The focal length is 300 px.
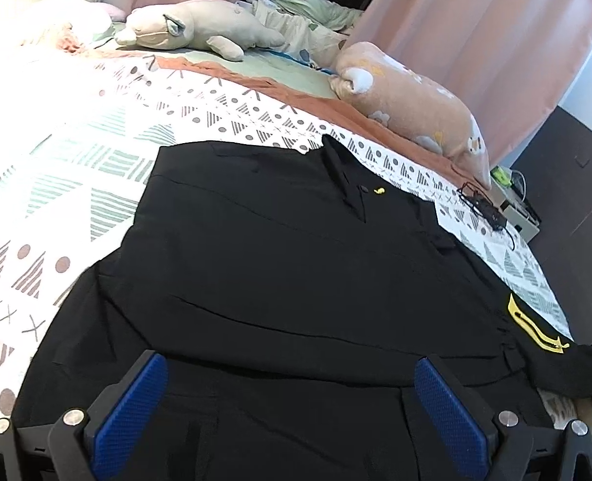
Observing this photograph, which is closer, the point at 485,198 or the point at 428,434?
the point at 428,434

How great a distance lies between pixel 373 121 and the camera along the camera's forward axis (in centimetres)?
74.1

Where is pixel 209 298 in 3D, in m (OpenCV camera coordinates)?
(-0.061, 0.041, 0.203)

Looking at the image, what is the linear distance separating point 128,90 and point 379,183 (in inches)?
17.74

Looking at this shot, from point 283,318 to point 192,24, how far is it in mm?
906

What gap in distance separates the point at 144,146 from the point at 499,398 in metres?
0.517

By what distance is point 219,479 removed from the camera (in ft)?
0.390

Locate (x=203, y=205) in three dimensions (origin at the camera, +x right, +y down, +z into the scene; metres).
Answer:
(-0.087, -0.034, 0.271)

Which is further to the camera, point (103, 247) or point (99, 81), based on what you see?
point (99, 81)

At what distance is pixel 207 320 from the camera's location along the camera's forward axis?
19.1 centimetres

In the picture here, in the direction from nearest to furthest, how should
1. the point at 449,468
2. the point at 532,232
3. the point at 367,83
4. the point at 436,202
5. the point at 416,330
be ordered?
1. the point at 449,468
2. the point at 416,330
3. the point at 436,202
4. the point at 367,83
5. the point at 532,232

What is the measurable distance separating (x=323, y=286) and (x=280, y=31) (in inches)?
50.84

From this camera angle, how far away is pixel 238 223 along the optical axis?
272mm

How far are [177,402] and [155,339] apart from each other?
0.142 feet

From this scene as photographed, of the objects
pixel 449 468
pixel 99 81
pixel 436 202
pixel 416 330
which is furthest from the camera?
pixel 436 202

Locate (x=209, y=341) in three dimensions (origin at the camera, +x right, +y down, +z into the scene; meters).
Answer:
(-0.056, 0.065, 0.180)

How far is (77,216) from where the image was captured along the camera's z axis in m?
0.218

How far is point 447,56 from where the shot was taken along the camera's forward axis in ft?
3.508

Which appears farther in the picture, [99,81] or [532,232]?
[532,232]

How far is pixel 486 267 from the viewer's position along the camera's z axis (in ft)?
1.488

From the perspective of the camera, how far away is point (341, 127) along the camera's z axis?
589 mm

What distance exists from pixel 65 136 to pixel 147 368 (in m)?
0.358

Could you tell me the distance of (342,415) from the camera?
7.07 inches
